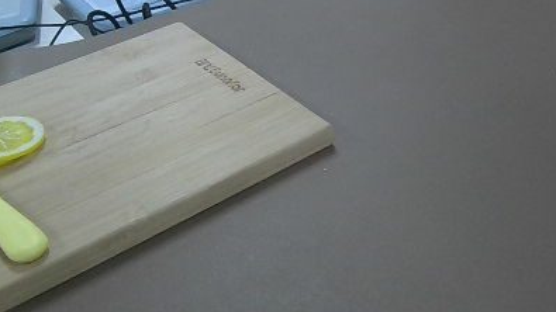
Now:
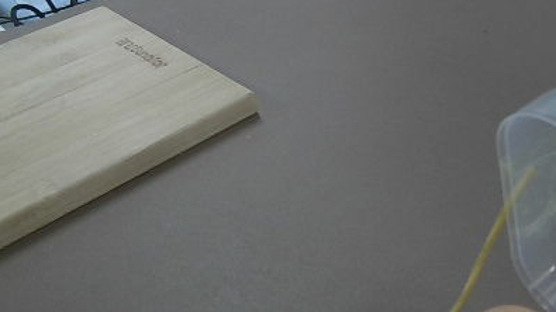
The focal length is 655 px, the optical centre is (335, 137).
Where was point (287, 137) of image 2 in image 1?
[363, 172]
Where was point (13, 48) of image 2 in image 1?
[95, 61]
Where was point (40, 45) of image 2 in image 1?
[121, 60]
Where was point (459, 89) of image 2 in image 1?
[533, 133]
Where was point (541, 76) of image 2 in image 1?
out of view
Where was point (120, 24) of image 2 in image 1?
[198, 43]
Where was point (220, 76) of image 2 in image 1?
[298, 105]
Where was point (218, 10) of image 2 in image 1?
[291, 31]
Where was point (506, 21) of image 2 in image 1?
out of view
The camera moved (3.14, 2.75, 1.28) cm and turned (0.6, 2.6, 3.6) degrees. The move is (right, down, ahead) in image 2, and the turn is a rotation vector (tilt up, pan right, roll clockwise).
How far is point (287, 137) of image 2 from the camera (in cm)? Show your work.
Match in image 1: (363, 172)
Lens distortion: small
Without the rotation = (363, 172) rotated by (-0.6, -2.6, -3.6) degrees = (336, 178)
Disparity in x = 336 - 287 = 49 px
Pixels from centre = 336 - 335 = 1 px
Depth = (focal length * move right - pixels from centre * move ahead) / disparity = (655 * 3.14 - 1 * 1.28) / 49 = (2056.7 - 1.28) / 49 = 2055.42 / 49 = 41.9 cm
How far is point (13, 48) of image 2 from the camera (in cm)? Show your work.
Match in image 1: (95, 61)
Lens distortion: small
Without the rotation = (95, 61) rotated by (-0.6, -2.6, -3.6) degrees = (57, 83)
Disparity in x = 57 - 13 = 44 px
Pixels from centre = 57 - 335 = -278 px
Depth = (focal length * move right - pixels from centre * move ahead) / disparity = (655 * 3.14 - (-278) * 1.28) / 44 = (2056.7 - (-355.84)) / 44 = 2412.54 / 44 = 54.8 cm
